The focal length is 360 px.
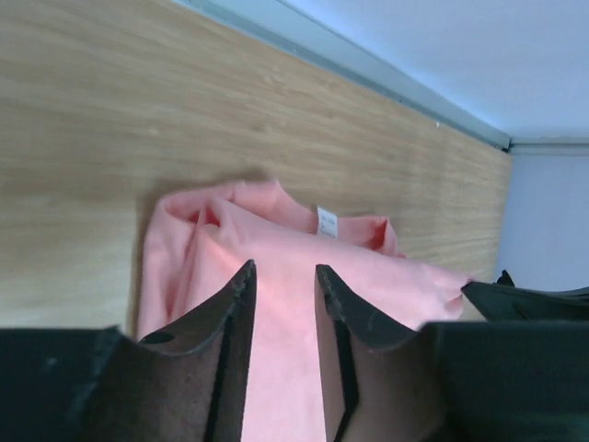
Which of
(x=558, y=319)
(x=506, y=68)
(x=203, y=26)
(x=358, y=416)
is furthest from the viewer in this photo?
(x=506, y=68)

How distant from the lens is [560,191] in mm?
638

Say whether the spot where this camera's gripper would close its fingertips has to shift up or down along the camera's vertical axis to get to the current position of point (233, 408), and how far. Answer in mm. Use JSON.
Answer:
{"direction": "down", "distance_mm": 23}

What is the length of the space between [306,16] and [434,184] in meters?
0.262

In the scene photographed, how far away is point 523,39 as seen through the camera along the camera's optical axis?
0.269m

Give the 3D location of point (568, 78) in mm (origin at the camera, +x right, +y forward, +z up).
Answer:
(265, 347, 140)

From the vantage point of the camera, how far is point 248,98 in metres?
0.223

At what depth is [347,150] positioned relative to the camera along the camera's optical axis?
0.301 m

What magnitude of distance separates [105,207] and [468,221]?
0.500 metres

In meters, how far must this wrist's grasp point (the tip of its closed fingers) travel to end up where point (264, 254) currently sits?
0.070

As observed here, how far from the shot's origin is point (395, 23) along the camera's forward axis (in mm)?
254

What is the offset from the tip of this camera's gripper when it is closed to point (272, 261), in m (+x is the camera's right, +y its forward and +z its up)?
(-0.010, 0.073, -0.005)

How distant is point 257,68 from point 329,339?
0.188m

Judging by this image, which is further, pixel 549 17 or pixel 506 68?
pixel 506 68

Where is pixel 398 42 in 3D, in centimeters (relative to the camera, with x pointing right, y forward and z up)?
(8.1, 28.2, 14.2)

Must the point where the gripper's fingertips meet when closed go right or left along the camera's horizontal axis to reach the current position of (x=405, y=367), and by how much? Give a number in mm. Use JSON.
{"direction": "right", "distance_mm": 16}

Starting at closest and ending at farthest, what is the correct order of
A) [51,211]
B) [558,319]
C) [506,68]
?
1. [51,211]
2. [558,319]
3. [506,68]

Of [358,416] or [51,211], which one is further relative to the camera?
[51,211]

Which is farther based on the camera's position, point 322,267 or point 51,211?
point 51,211

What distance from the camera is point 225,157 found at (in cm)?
21.8

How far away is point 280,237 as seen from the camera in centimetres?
22.4

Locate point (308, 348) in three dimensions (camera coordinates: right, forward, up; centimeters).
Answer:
(0.9, 25.7, -8.9)

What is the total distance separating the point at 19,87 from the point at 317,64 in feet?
0.599

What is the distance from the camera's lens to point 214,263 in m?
0.199

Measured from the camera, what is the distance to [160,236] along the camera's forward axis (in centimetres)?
19.1

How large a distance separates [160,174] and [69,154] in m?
0.043

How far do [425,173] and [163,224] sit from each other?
0.312 meters
